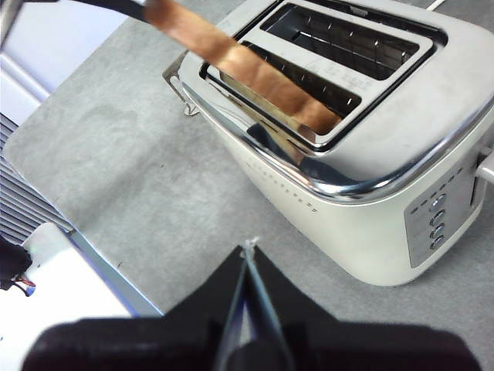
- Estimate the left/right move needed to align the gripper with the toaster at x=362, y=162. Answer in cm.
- right 6 centimetres
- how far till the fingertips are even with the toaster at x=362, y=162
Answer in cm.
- 7 centimetres
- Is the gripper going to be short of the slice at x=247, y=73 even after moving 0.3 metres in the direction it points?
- no
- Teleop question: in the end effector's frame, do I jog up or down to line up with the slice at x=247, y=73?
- up
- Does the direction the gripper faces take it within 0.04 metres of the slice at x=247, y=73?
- no
